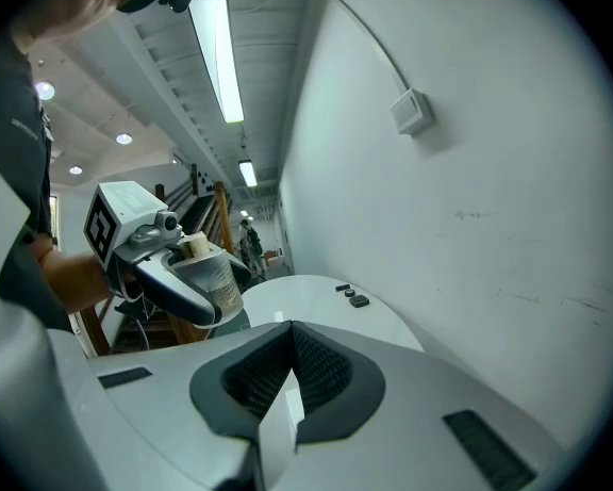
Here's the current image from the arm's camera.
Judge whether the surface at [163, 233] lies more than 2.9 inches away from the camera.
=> Yes
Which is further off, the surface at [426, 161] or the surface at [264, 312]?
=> surface at [264, 312]
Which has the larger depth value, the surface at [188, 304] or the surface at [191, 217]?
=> surface at [191, 217]
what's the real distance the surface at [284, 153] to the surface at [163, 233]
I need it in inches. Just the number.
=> 98.4
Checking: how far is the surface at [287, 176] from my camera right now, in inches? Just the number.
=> 90.5
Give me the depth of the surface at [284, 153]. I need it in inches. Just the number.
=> 87.7
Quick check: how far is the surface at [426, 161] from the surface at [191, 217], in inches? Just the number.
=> 185.7
